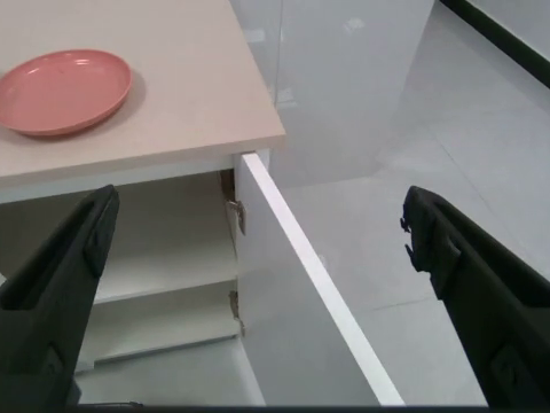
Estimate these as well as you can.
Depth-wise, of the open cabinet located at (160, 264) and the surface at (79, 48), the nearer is the surface at (79, 48).
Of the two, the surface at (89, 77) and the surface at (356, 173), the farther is the surface at (356, 173).
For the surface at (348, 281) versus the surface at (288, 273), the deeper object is the surface at (348, 281).
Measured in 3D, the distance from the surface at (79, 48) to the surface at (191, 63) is 7 inches.
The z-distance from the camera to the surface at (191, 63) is 19 inches.
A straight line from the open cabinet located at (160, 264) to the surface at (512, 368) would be 27 inches long.
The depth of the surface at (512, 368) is 3 inches.
